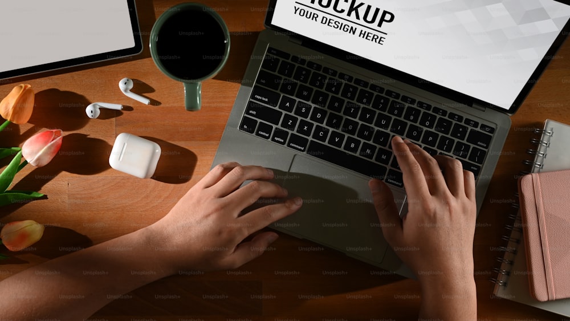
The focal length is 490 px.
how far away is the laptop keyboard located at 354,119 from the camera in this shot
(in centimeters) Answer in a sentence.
The distance from the camera to the laptop keyboard located at 354,119 is 56 centimeters.
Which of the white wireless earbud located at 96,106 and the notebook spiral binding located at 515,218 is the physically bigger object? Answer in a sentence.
Judging true size, the larger of the white wireless earbud located at 96,106 and the notebook spiral binding located at 515,218 is the notebook spiral binding.
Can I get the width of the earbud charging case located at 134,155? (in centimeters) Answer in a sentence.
To fit around the earbud charging case located at 134,155, the fingers should spread 4 centimeters.
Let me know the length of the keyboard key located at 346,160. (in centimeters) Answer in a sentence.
The object referred to as the keyboard key located at 346,160 is roughly 9 centimeters long.
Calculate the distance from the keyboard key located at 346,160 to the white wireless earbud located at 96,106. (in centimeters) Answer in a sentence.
The vector from the keyboard key located at 346,160 to the white wireless earbud located at 96,106 has a length of 29 centimeters.
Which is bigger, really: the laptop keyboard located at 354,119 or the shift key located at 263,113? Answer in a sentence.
Comparing the real dimensions of the laptop keyboard located at 354,119 and the shift key located at 263,113, the bigger is the laptop keyboard.
